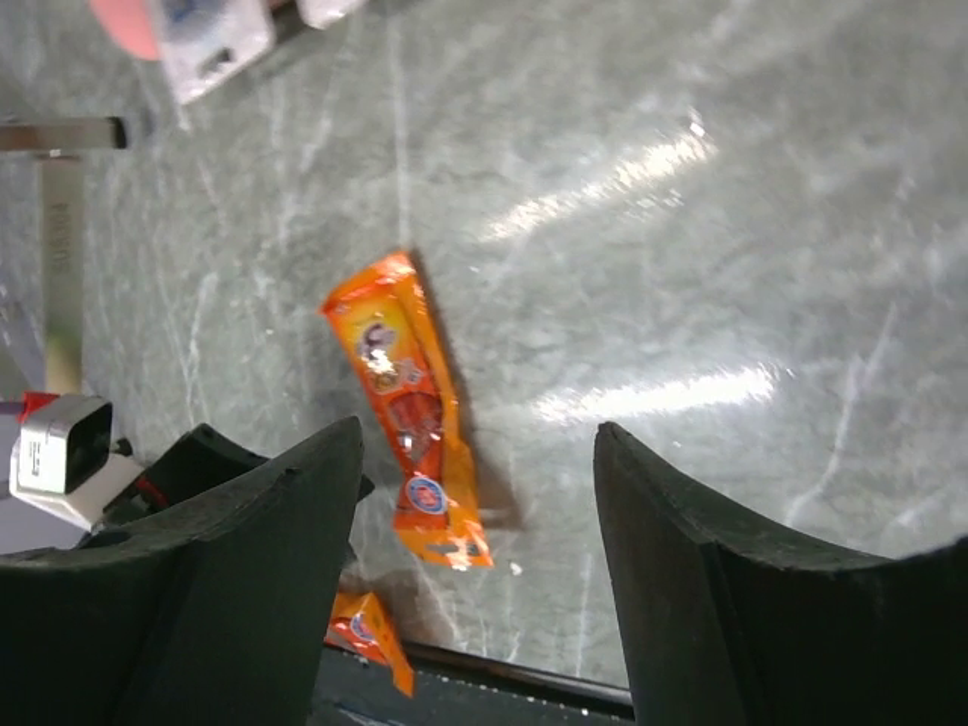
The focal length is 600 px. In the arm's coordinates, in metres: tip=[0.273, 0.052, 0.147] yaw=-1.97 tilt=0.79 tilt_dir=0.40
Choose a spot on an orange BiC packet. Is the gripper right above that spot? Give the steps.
Orange BiC packet: at (378, 313)
Where the gripper would land: (678, 311)
Error right in the image ≈ -0.161 m
Error up in the image ≈ -0.023 m
Image right, in the arm's axes = (cos(yaw), sin(yaw)) = (cos(-1.97), sin(-1.97)) = (-0.389, -0.921)
Image up, in the arm's axes = (-sin(yaw), cos(yaw)) = (0.921, -0.389)
Move = error right × image right + error up × image up = -0.161 × (-0.389, -0.921) + (-0.023) × (0.921, -0.389) = (0.041, 0.157) m
Target = tip + move = (0.273, 0.052) + (0.041, 0.157) = (0.314, 0.209) m
Length of the move = √(0.041² + 0.157²) = 0.162 m
Lined up (within 0.02 m)? 0.162 ≥ 0.02, so no
